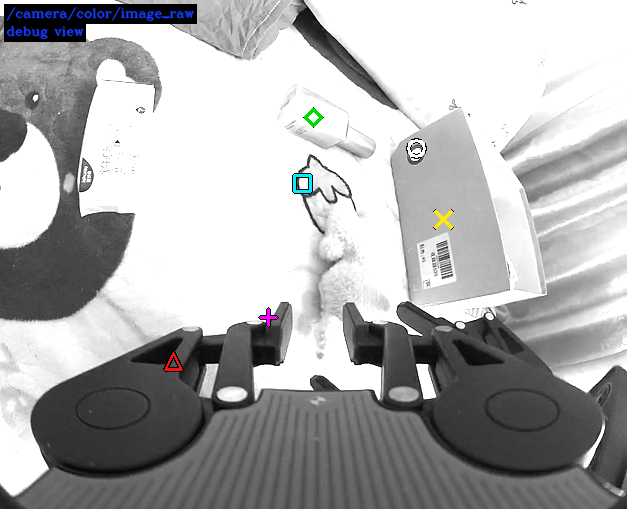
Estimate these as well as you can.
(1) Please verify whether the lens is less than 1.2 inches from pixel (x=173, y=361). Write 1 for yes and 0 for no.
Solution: 0
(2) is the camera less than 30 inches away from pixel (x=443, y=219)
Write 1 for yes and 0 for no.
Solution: 1
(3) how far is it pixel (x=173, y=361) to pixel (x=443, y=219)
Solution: 10.5 inches.
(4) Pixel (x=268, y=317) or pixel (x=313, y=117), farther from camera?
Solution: Pixel (x=313, y=117).
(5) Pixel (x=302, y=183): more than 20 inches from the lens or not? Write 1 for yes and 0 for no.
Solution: 0
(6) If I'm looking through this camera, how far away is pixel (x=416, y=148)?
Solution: 12.3 inches.
